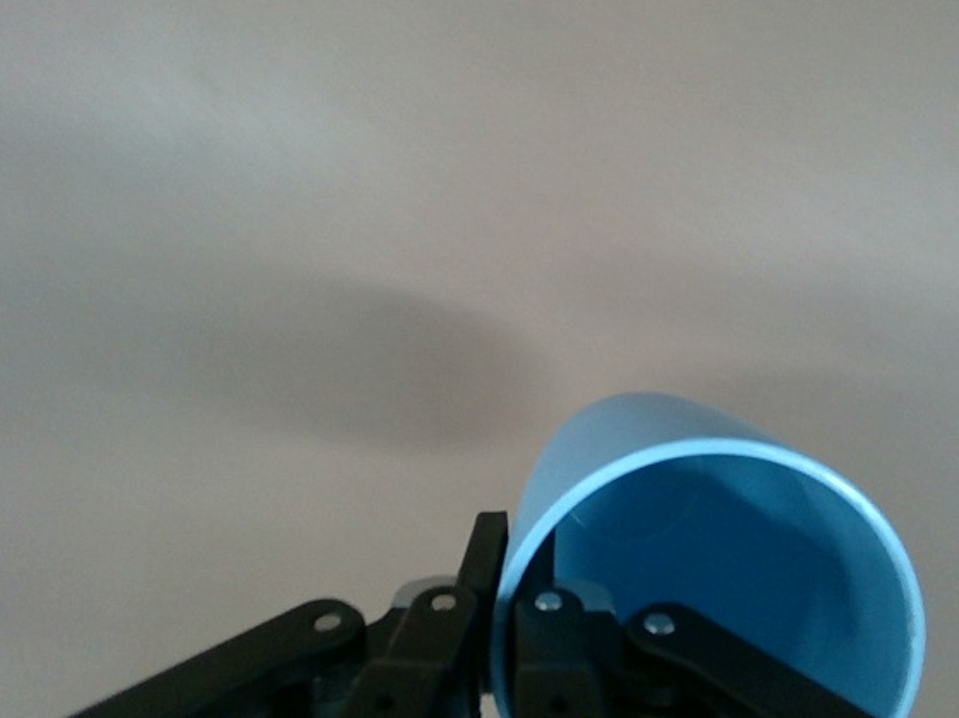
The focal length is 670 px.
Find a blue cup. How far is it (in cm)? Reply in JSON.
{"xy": [673, 501], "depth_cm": 23.4}
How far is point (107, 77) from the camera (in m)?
0.29
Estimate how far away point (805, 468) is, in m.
0.12
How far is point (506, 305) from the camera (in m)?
0.31
